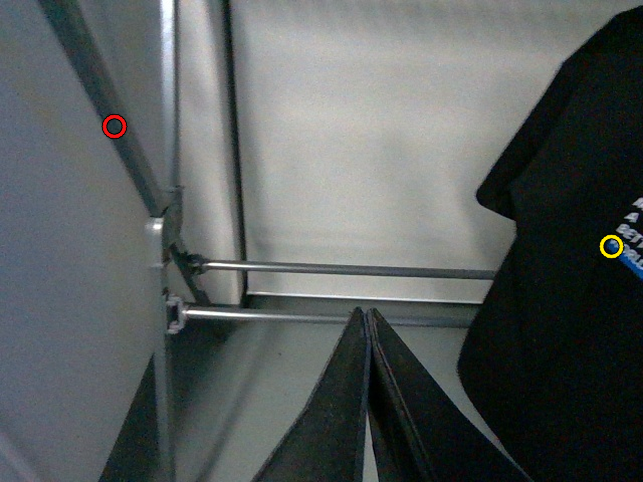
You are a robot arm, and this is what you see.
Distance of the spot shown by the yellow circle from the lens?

Depth: 0.511 m.

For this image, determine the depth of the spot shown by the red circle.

Somewhere near 0.580 m.

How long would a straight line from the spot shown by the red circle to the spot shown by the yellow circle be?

It's about 0.701 m.

